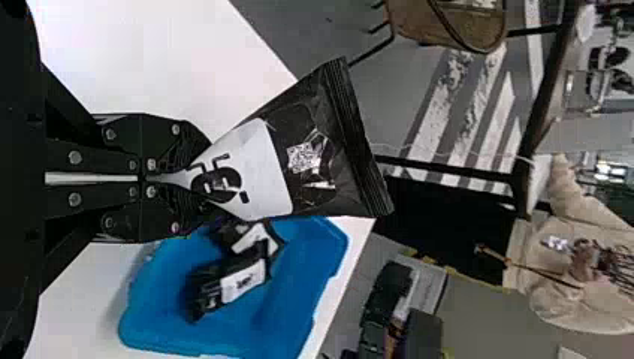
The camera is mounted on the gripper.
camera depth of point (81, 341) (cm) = 37
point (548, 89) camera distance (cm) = 128
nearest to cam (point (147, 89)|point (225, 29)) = point (147, 89)
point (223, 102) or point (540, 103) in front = point (223, 102)
